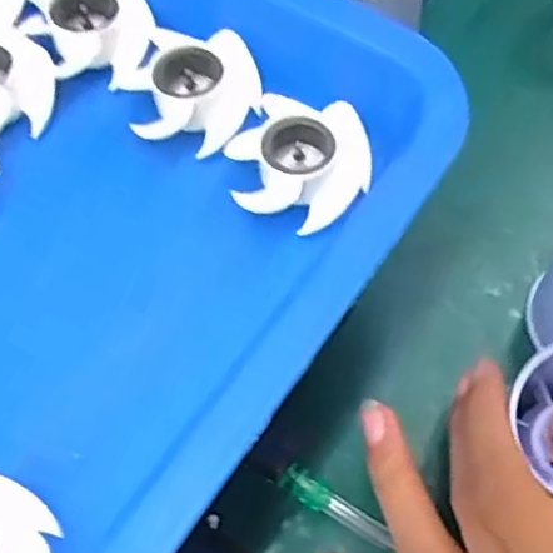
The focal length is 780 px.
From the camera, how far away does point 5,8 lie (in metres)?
0.279

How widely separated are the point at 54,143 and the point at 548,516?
19.4cm

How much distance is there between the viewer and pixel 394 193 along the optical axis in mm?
232

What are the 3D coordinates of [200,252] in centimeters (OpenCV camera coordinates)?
(-2.4, -0.8, 25.2)

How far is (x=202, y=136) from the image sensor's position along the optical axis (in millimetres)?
262

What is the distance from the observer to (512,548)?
204 millimetres

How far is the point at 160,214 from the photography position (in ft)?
0.850

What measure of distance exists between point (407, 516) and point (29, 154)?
0.555 feet

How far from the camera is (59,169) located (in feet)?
0.871

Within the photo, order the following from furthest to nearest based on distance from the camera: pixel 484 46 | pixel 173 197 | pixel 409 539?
pixel 484 46 → pixel 173 197 → pixel 409 539

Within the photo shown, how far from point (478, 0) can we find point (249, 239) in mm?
201

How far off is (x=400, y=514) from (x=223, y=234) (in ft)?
0.339

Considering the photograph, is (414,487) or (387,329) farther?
(387,329)

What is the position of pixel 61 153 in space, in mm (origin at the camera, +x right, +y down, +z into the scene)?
(-71, -41, 267)

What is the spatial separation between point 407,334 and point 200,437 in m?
0.118

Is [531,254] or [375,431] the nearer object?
[375,431]

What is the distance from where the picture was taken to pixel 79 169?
10.46 inches

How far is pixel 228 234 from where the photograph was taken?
0.822 feet

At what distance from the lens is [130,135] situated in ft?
0.872

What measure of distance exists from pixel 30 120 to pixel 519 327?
0.193m

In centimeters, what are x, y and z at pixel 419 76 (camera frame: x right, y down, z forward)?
(4.4, -6.1, 23.9)

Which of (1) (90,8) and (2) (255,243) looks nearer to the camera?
(2) (255,243)

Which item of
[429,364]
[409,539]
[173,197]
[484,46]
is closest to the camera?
[409,539]
